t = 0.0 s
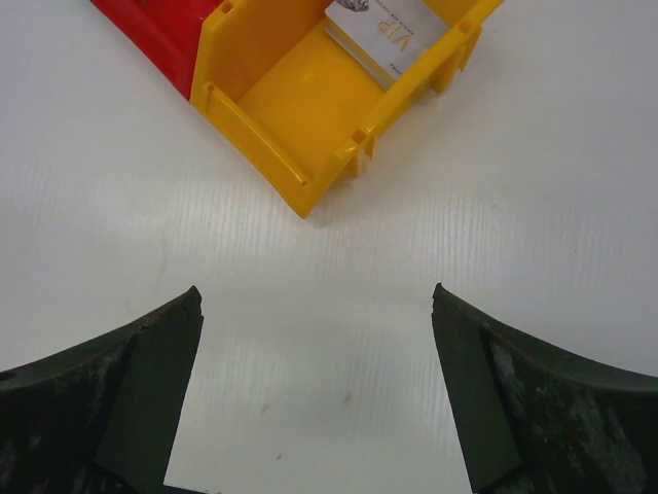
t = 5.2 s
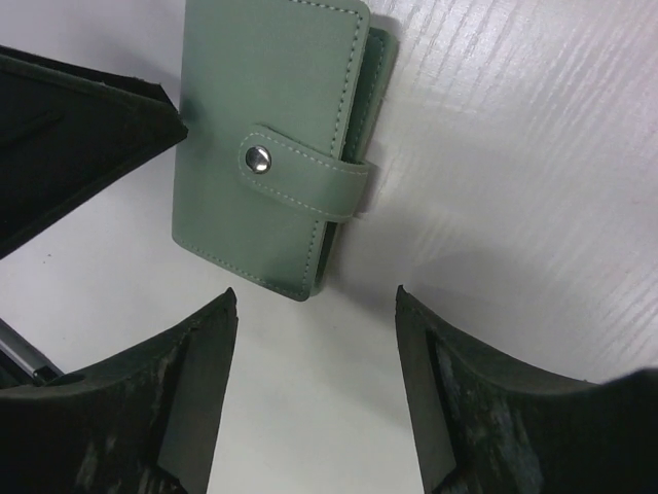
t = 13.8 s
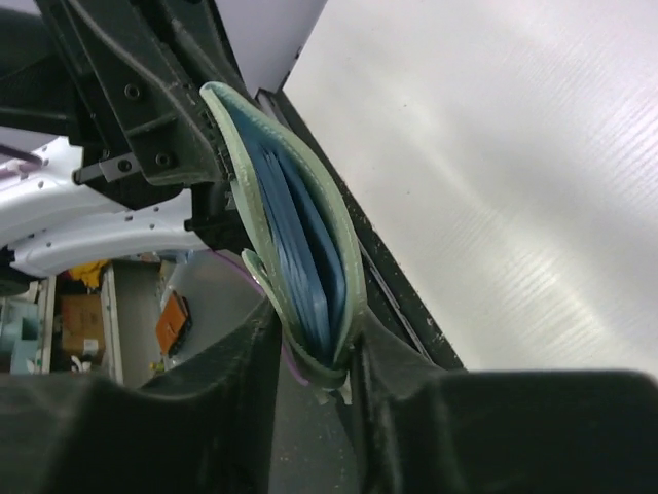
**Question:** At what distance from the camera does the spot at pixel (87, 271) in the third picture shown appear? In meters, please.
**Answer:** 2.309 meters.

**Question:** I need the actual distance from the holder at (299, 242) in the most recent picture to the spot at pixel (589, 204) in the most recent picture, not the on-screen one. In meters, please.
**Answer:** 0.237 meters.

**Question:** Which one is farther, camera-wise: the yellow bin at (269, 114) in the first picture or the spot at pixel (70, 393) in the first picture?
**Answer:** The yellow bin at (269, 114) in the first picture.

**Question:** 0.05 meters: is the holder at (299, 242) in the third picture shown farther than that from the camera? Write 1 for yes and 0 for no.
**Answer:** 1

